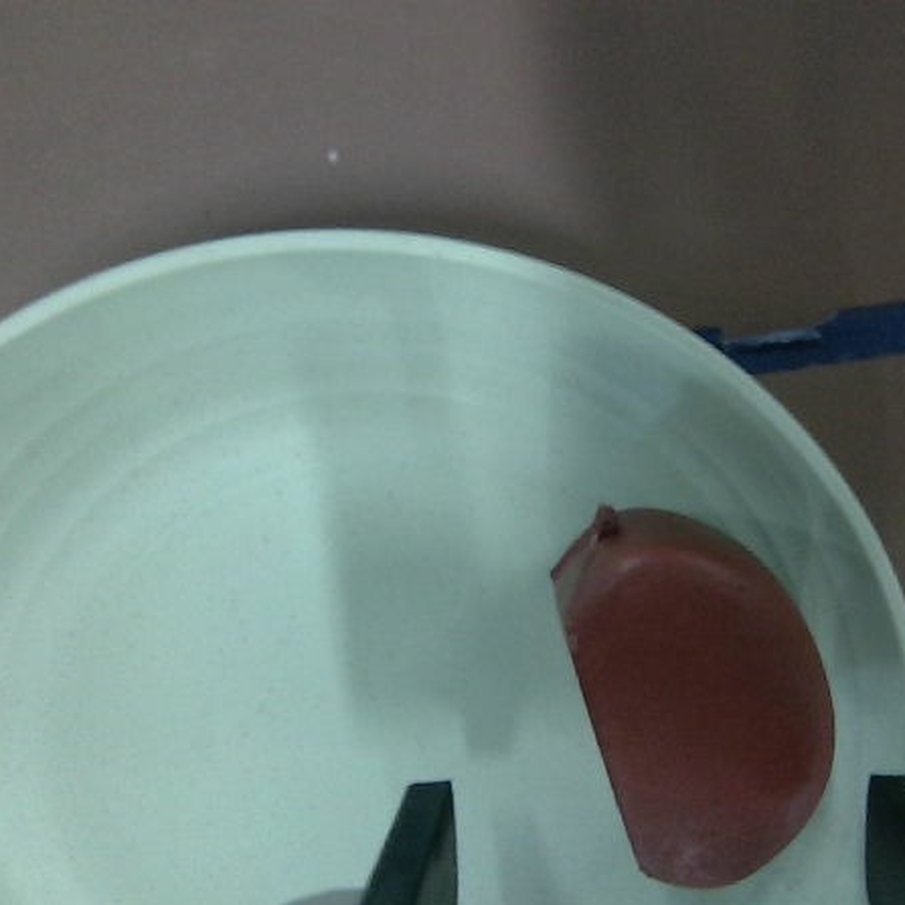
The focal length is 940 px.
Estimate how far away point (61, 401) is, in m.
0.153
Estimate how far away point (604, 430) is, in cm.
16.8
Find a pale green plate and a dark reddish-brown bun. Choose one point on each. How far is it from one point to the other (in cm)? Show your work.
Pale green plate: at (177, 610), depth ≈ 17.3 cm
Dark reddish-brown bun: at (701, 699), depth ≈ 14.8 cm
Difference across the image ≈ 9.4 cm
Depth difference = 17.3 − 14.8 = 2.5 cm
Distance = √(difference across the image² + depth difference²) = √(9.4² + 2.5²) = 9.7 cm
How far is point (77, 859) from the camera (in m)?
0.181
